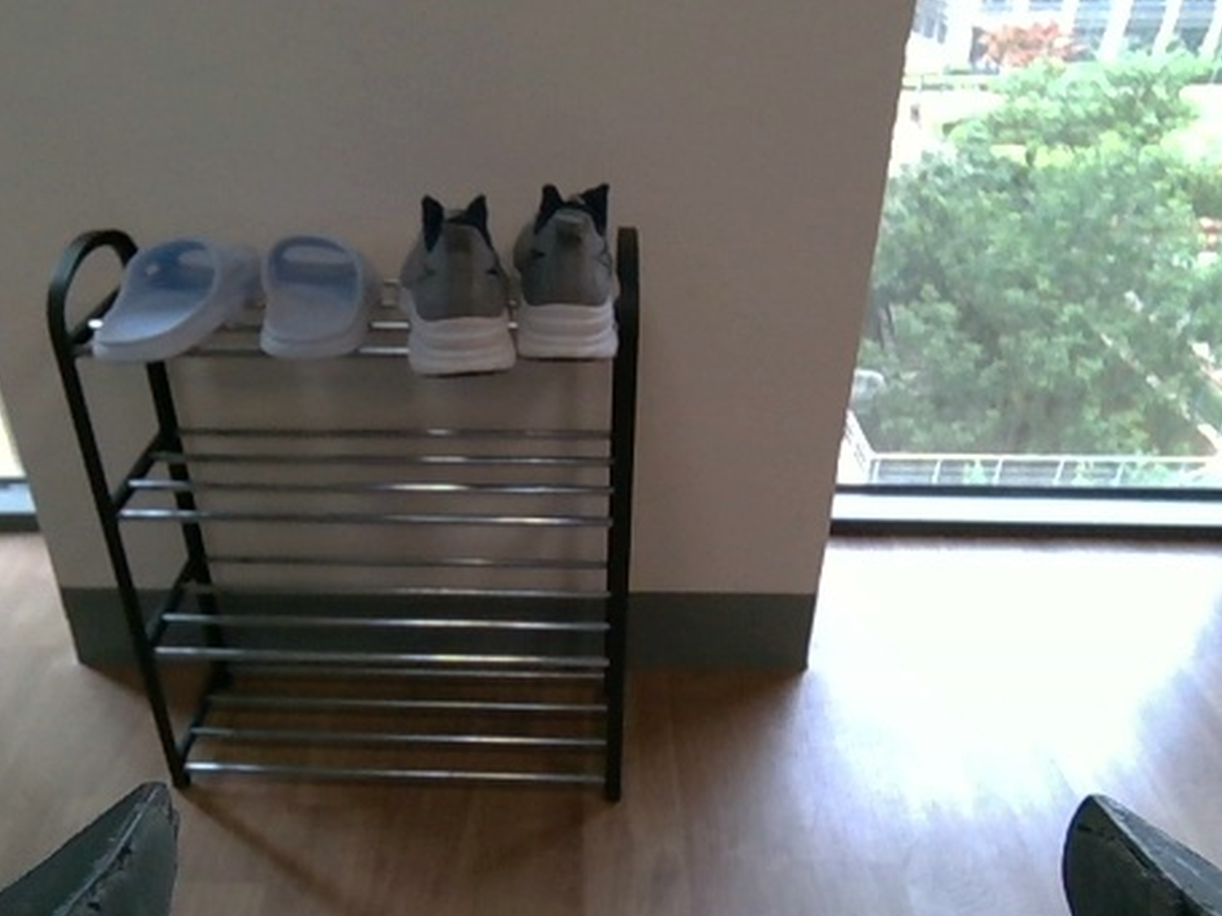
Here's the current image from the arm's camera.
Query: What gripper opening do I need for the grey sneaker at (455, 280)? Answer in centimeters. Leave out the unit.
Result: 9.1
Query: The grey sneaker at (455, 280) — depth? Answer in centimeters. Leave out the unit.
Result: 89.2
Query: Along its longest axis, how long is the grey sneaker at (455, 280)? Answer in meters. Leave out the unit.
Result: 0.133
